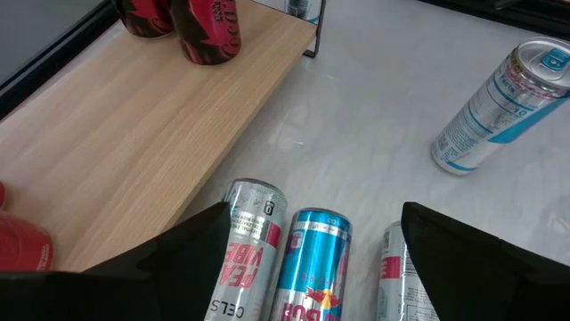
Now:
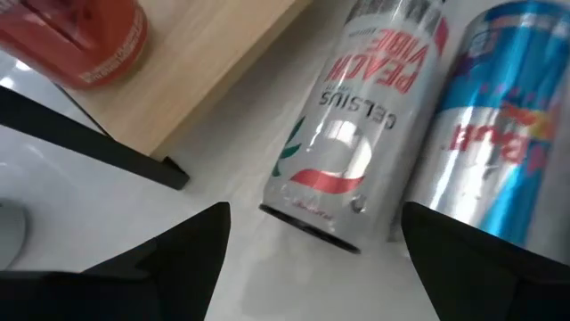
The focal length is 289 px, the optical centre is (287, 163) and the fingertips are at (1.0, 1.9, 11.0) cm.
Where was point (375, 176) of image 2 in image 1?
out of view
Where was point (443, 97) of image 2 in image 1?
[280, 276]
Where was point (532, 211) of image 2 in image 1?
out of view
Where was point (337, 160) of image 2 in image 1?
out of view
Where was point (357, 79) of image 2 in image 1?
[217, 285]
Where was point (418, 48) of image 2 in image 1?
[255, 252]
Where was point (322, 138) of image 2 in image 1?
out of view
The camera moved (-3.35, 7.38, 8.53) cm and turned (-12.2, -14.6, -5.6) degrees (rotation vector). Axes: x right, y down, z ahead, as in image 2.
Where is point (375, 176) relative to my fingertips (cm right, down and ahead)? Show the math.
Match in image 1: out of view, so can't triangulate
Depth by eye ≈ 11.8 cm
Right of the camera = (x - centre x) · depth / focal length = (375 - 287) · 11.8 / 289 = 3.6 cm
Down from the camera = (y - centre y) · depth / focal length = (176 - 163) · 11.8 / 289 = 0.5 cm
From the fingertips = (right, down, depth) - fingertips = (3.6, 0.5, 11.8) - (1.0, 1.9, 11.0) = (2.6, -1.4, 0.8) cm
Is that point where the fingertips would close? maybe
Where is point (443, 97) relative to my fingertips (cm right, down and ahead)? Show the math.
Match in image 1: (280, 276)
Lens distortion: small
Corrected for the turn = (280, 276) rotated by (12.2, 14.6, 5.6) degrees = (345, 213)
Disparity in y = 213 - 97 = 116 px
Pixels from centre = 213 - 163 = 50 px
Depth = (focal length · move down - pixels from centre · move ahead) / disparity = (289 · 7.38 - 50 · 8.53) / 116 = (2132.82 - 426.5) / 116 = 1706.32 / 116 = 14.7 cm
Right of the camera = (x - centre x) · depth / focal length = (443 - 287) · 14.7 / 289 = 7.9 cm
Down from the camera = (y - centre y) · depth / focal length = (97 - 163) · 14.7 / 289 = -3.4 cm
From the fingertips = (right, down, depth) - fingertips = (7.9, -3.4, 14.7) - (1.0, 1.9, 11.0) = (6.9, -5.3, 3.7) cm
Is that point where the fingertips would close? no
